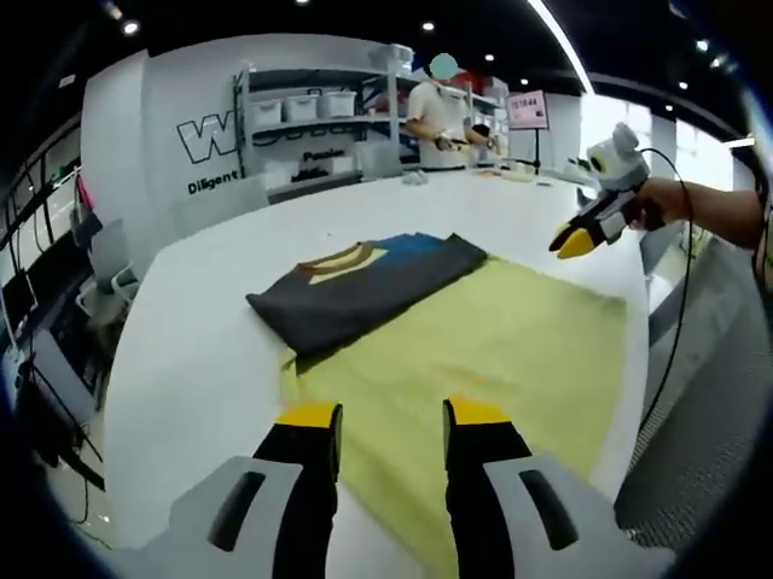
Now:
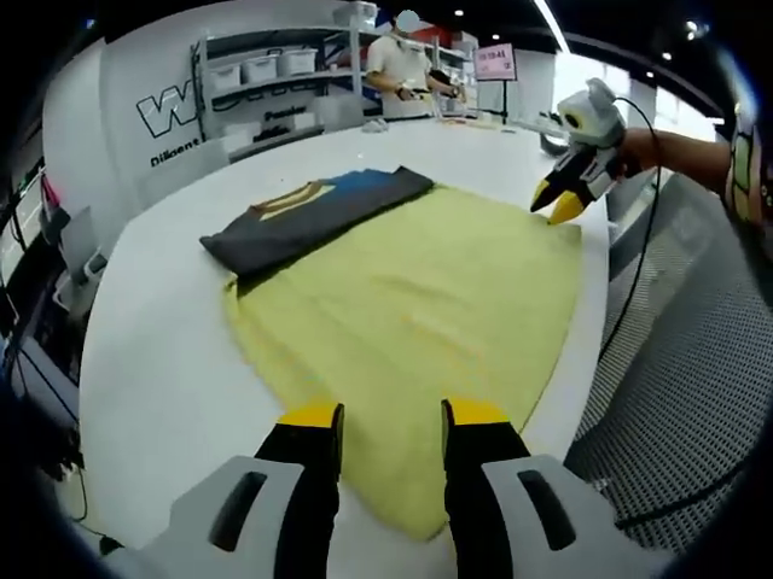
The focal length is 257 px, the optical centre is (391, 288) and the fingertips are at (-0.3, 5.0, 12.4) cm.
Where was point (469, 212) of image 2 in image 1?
[523, 289]
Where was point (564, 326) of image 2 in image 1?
[610, 412]
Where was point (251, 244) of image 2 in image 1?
[306, 314]
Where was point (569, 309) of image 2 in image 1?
[615, 394]
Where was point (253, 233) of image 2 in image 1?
[305, 299]
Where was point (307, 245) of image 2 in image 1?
[366, 323]
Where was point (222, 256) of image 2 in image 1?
[274, 323]
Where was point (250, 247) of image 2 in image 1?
[305, 318]
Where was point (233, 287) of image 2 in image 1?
[292, 366]
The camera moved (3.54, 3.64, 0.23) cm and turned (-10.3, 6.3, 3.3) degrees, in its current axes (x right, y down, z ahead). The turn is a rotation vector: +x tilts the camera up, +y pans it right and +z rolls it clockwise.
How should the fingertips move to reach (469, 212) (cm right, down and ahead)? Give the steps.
In image 1: (523, 289)
Lens distortion: too large to triangulate
Depth ≈ 31.2 cm
Right of the camera ≈ 10.0 cm
Down from the camera ≈ -9.9 cm
Offset = (right, down, depth) − fingertips = (10.0, -9.9, 31.2) − (-0.3, 5.0, 12.4) = (10.3, -14.9, 18.8) cm
Between the fingers? no
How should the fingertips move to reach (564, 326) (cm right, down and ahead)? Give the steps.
In image 1: (610, 412)
Lens distortion: too large to triangulate
Depth ≈ 17.2 cm
Right of the camera ≈ 14.0 cm
Down from the camera ≈ 3.0 cm
Offset = (right, down, depth) − fingertips = (14.0, 3.0, 17.2) − (-0.3, 5.0, 12.4) = (14.3, -2.0, 4.8) cm
Between the fingers? no
